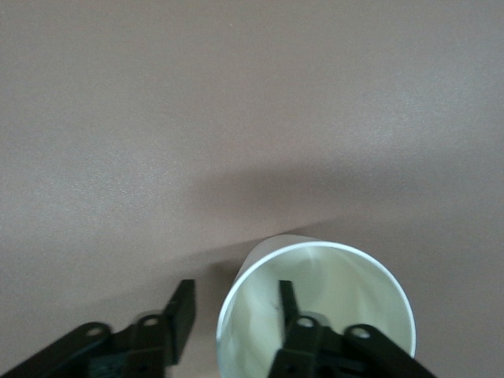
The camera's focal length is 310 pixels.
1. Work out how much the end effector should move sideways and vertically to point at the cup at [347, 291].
To line the gripper up with the cup at [347, 291], it should move 6.4 centimetres right and 0.5 centimetres up.
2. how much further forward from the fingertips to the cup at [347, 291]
The axial distance from the jaws to the cup at [347, 291] is 1.0 centimetres.
